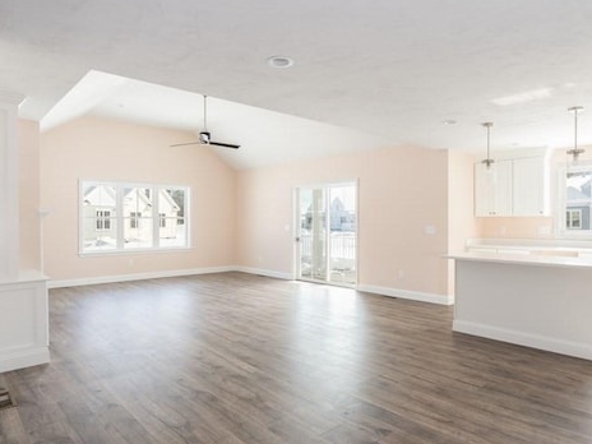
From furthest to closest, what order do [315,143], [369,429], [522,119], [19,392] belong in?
[315,143]
[522,119]
[19,392]
[369,429]

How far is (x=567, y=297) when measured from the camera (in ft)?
13.3

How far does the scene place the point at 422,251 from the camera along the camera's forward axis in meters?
6.70

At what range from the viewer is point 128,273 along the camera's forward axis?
28.9ft

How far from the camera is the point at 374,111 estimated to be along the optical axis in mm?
4283

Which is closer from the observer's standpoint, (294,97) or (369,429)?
(369,429)

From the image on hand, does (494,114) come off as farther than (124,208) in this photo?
No

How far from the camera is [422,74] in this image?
3179 mm

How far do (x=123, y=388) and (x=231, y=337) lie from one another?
5.04 feet

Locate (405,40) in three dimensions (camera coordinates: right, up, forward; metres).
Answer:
(0.68, 1.14, 2.56)

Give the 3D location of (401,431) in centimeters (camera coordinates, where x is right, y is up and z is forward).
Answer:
(67, -133, 259)

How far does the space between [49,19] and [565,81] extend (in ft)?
12.1

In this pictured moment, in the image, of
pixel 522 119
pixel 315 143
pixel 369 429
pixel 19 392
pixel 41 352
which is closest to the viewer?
pixel 369 429

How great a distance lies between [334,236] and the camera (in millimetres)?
8420

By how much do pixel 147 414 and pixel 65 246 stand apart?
20.5ft

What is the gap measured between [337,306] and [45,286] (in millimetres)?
3871

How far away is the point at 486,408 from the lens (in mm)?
2885

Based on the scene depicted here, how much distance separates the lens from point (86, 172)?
8.25 m

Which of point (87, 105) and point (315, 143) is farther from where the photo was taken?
point (315, 143)

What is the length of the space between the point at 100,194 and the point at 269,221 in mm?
3678

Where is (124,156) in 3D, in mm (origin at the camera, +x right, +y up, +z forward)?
(-3635, 1394, 8718)

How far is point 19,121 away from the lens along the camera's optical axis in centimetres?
495

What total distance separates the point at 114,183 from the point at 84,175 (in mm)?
589
